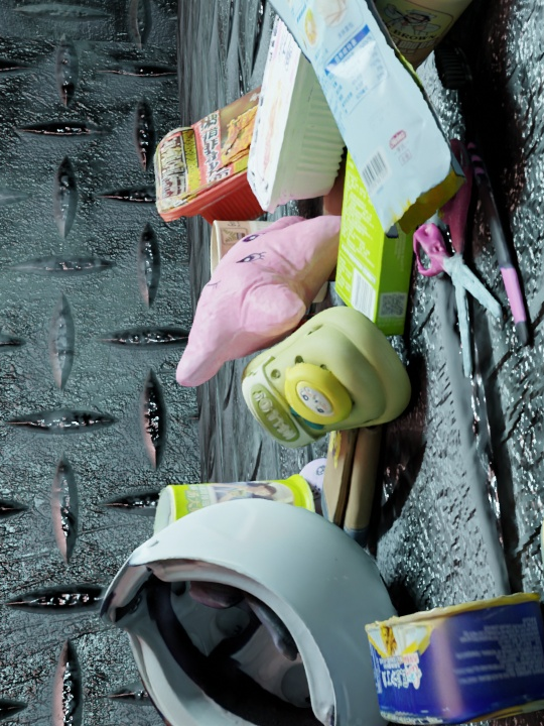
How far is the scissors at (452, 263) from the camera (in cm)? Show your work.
Edge pixels: (455, 140), (471, 376)
Actual size across the view ≈ 13.5 cm
Size in pixels = √((471 − 455)² + (376 − 140)²) = 237 px
Focal length ≈ 920 px
Distance = focal length × actual size / size in pixels = 920 × 13.5 / 237 = 52.4 cm
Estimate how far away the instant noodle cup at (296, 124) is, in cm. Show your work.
Edge pixels: (294, 38), (263, 209)
Actual size across the view ≈ 14.4 cm
Size in pixels = √((294 − 263)² + (209 − 38)²) = 174 px
Distance = focal length × actual size / size in pixels = 920 × 14.4 / 174 = 76.1 cm
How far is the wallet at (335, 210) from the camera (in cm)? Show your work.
Edge pixels: (346, 150), (332, 281)
Actual size across the view ≈ 10.8 cm
Size in pixels = √((346 − 332)² + (281 − 150)²) = 132 px
Distance = focal length × actual size / size in pixels = 920 × 10.8 / 132 = 75.3 cm
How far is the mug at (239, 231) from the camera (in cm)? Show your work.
Edge pixels: (209, 246), (328, 285)
Actual size across the view ≈ 12.0 cm
Size in pixels = √((328 − 209)² + (285 − 246)²) = 125 px
Distance = focal length × actual size / size in pixels = 920 × 12.0 / 125 = 88.3 cm
